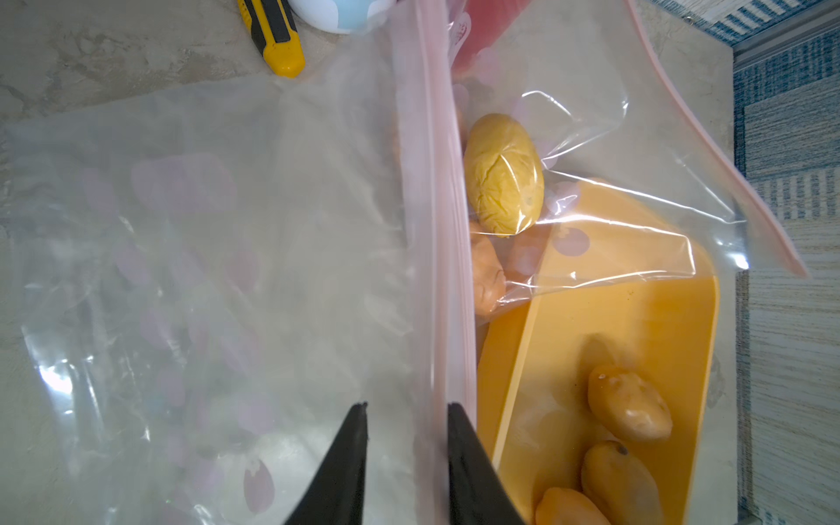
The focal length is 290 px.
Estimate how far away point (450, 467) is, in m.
0.076
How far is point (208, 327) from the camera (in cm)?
21.6
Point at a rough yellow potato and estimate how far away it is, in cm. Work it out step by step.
Position in the image: (488, 274)
Opposite edges: (486, 235), (491, 312)
Size in the image = √((491 − 486)² + (312 − 235)²) = 77 px
Actual size ≈ 5.8 cm
Distance from the camera = focal length × actual size ÷ size in the image = 290 × 5.8 ÷ 77 = 21.8 cm
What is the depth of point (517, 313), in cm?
25.2
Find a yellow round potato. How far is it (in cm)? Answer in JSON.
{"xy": [503, 166], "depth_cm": 21.1}
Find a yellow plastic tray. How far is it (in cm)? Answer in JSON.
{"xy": [643, 325], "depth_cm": 37.7}
